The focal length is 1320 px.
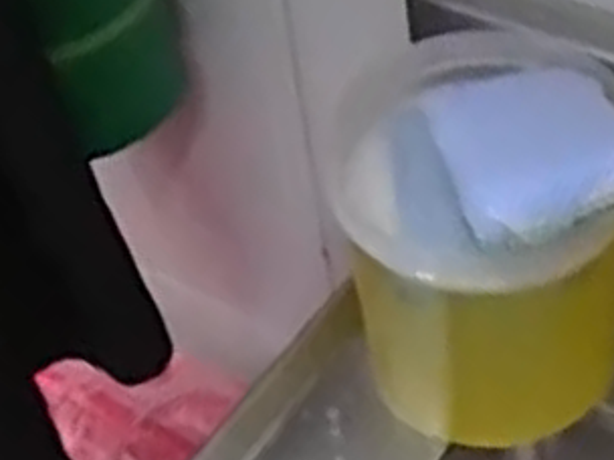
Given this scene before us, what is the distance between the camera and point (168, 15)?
2.620ft

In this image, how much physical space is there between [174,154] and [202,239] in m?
0.09

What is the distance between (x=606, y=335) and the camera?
637mm

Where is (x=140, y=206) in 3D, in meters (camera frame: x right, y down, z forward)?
(-0.125, -0.018, 1.014)

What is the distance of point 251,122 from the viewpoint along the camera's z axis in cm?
99.4

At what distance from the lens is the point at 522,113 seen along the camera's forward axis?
56.9 cm

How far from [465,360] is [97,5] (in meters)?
0.29

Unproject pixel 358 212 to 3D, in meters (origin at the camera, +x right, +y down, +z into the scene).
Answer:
(0.023, -0.008, 0.594)

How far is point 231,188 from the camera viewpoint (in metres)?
1.02

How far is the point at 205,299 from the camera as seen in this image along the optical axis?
1072 millimetres

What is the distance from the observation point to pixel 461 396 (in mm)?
636

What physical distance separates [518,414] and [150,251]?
463 millimetres

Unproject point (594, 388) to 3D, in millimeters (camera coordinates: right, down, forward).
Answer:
(142, 79, 645)

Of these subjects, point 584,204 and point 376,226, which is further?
point 376,226

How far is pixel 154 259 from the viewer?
104.2 cm

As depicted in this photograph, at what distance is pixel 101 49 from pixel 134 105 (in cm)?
4.9

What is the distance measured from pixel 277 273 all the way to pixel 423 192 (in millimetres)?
492

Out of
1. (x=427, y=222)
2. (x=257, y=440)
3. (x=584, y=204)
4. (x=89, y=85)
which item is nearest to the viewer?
(x=584, y=204)

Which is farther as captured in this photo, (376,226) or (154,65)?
(154,65)

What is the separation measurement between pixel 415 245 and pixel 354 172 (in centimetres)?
4.9

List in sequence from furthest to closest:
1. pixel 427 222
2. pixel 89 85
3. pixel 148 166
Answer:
1. pixel 148 166
2. pixel 89 85
3. pixel 427 222

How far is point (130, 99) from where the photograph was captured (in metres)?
0.79
